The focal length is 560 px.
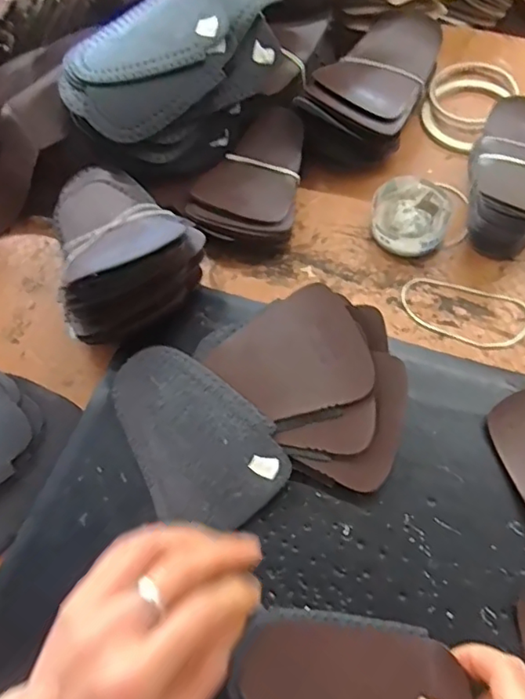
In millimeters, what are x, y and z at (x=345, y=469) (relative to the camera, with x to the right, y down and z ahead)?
(54, 77, 369)

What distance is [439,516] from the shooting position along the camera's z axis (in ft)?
1.191

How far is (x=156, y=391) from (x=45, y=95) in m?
0.273

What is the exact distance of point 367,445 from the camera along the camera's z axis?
36.8 cm

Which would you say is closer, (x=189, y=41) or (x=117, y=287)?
(x=117, y=287)

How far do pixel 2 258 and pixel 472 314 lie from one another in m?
0.404

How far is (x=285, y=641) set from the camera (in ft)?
1.115

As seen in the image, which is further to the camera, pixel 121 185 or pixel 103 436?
pixel 121 185

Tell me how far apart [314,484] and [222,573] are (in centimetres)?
10.4

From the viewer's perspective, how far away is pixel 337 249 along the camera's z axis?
479 millimetres

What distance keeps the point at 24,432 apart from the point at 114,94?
275mm

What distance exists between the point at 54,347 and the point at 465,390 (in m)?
0.321

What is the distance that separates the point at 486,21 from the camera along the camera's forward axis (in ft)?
1.959

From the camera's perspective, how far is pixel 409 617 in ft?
1.112

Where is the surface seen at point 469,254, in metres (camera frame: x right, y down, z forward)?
(0.175, -0.080, 0.468)

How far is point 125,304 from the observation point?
40.4 centimetres

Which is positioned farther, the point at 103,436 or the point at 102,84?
the point at 102,84

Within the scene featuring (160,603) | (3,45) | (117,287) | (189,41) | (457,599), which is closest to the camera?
(160,603)

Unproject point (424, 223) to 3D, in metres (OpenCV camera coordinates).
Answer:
(0.136, -0.106, 0.466)

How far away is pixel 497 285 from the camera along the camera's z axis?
0.452 meters

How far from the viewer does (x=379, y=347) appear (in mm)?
382

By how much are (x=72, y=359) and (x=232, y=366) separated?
5.70 inches

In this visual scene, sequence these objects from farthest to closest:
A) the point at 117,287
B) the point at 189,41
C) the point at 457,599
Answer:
the point at 189,41 → the point at 117,287 → the point at 457,599
